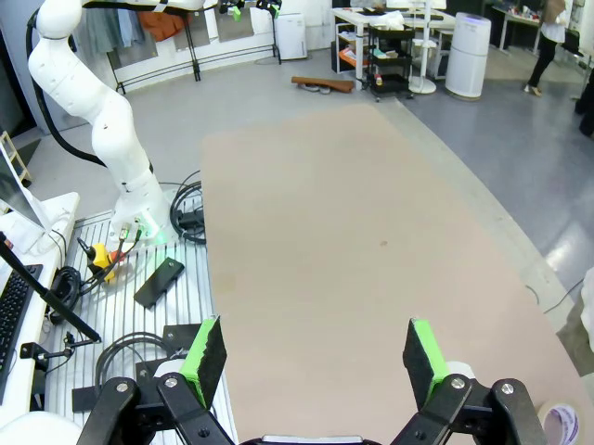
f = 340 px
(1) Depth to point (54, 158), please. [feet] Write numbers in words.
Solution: nine feet
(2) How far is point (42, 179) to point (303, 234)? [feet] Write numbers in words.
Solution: eleven feet
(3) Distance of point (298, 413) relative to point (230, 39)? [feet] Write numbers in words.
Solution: fourteen feet
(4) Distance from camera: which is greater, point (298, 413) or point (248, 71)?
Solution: point (248, 71)
